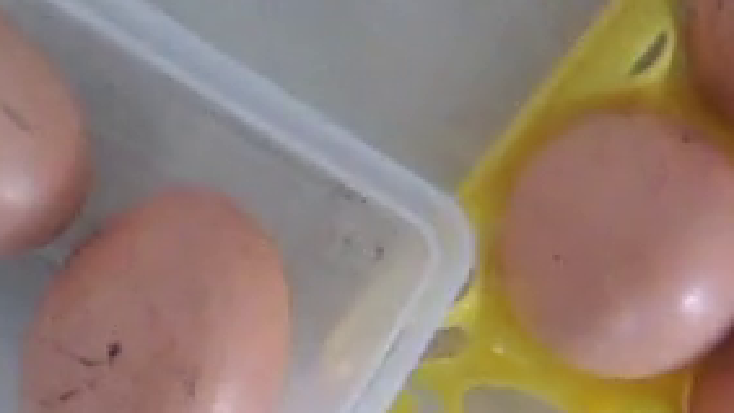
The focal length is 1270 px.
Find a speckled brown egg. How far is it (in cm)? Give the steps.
Position in the image: (631, 224)
Opposite edges: (534, 338), (722, 150)
Apparent size = sqrt((722 - 534)^2 + (338 - 150)^2) = 266 px
True size: about 4.2 cm
Depth = focal length * true size / apparent size = 1270 * 4.2 / 266 = 20.1 cm
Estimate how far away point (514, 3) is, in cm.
25.1
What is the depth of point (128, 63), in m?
0.238
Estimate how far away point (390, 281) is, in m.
0.255
